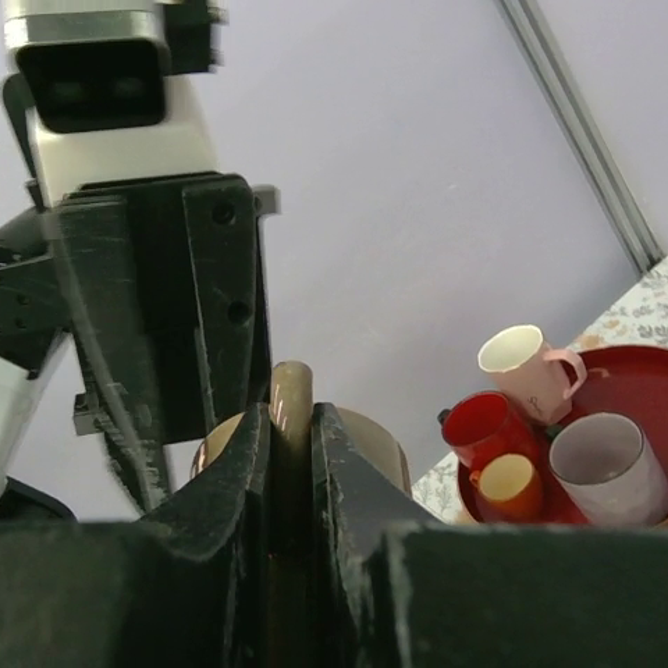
**Which way should the pale pink mug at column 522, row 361 slide to get closer to the centre of the photo, right or left?**
Left.

**Of the two upright gridlines in a rule-of-thirds overlay, which one, right or left, is closer to the pale pink mug?**
Right.

